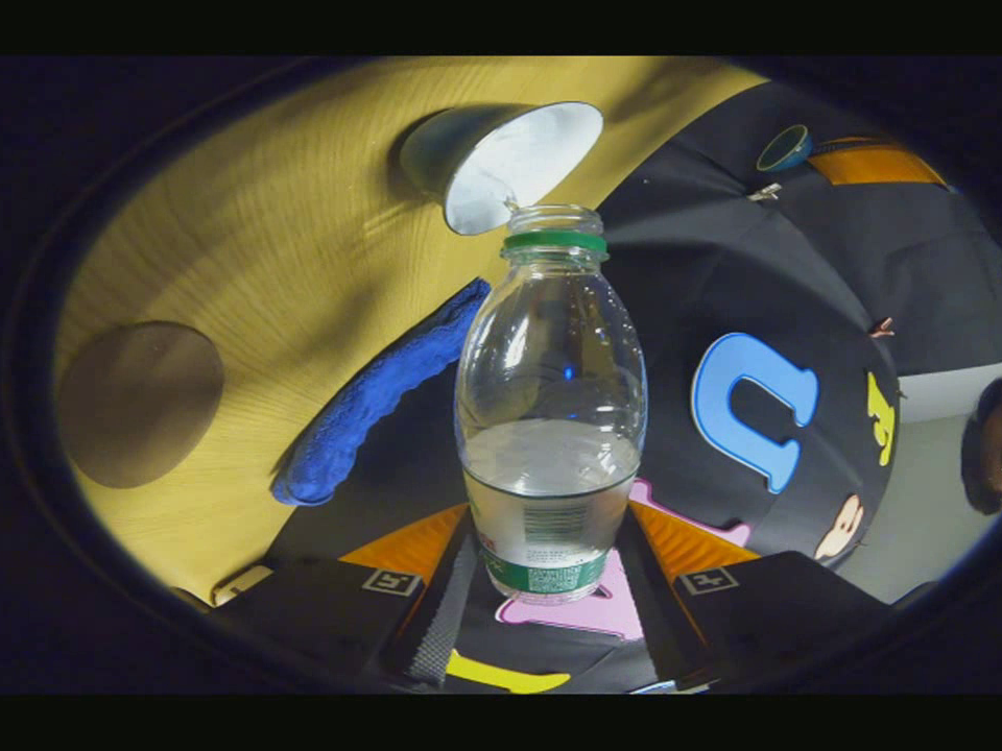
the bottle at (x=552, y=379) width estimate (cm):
6
